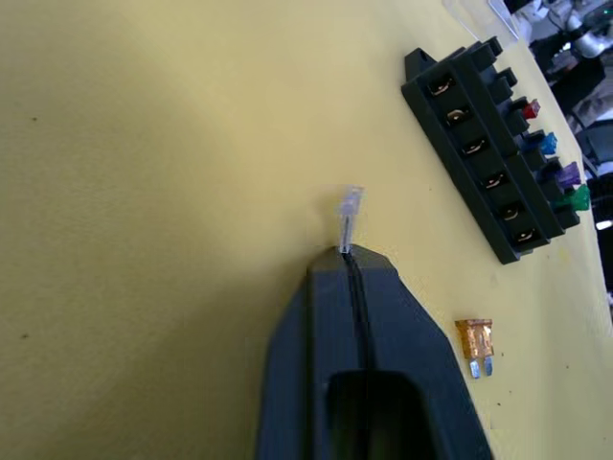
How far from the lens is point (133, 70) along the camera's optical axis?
3.27 inches

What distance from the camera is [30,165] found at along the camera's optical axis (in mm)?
64

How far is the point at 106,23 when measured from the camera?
0.271 ft

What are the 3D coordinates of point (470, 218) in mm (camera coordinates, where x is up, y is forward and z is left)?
(6, 188, -82)

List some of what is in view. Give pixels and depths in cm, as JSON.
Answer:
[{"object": "grey fuse", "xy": [351, 206], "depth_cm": 10.8}]

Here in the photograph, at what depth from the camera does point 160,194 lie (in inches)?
3.05

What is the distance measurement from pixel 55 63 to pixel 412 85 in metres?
0.146

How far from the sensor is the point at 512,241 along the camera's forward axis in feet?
0.629

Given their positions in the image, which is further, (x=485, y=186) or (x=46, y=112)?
(x=485, y=186)

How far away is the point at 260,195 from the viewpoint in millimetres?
94

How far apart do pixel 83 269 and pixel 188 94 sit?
0.158 feet

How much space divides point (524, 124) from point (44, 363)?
7.69 inches

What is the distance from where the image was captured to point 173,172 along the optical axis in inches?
3.18

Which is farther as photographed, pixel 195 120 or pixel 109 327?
pixel 195 120

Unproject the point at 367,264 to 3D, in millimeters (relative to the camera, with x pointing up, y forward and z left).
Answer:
(-8, 86, -14)

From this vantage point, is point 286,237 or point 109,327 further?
point 286,237

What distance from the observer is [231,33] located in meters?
0.107

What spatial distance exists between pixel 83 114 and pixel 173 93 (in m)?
0.022
